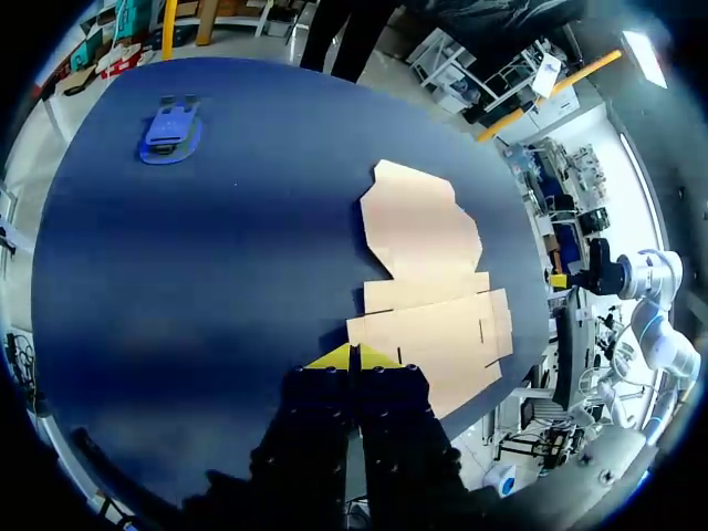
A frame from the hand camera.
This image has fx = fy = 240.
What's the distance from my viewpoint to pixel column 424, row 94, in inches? I'd estimate 87.0 in.
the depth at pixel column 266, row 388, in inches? Maybe 7.4 in.
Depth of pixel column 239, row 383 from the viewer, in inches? It's 7.0 in away.
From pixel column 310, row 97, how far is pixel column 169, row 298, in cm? Estimated: 34.4 cm.
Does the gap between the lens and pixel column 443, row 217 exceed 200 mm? Yep
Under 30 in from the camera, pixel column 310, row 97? Yep
